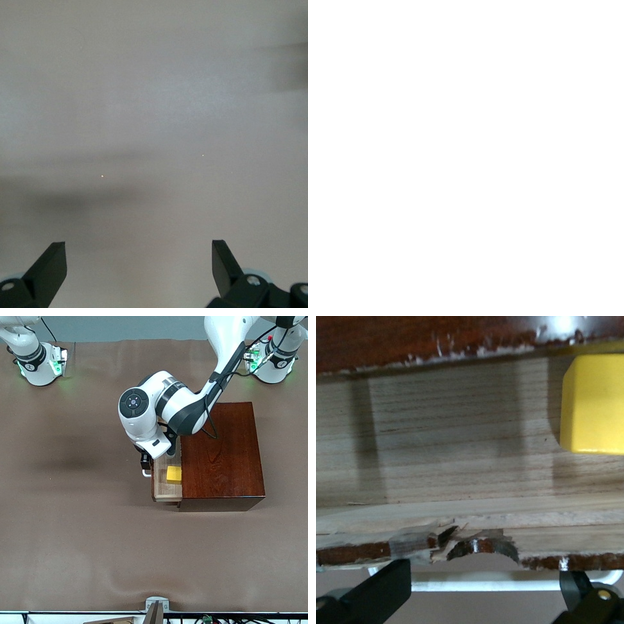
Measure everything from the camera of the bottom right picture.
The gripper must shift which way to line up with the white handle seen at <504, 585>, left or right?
right
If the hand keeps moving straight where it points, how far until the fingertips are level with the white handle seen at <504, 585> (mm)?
19 millimeters
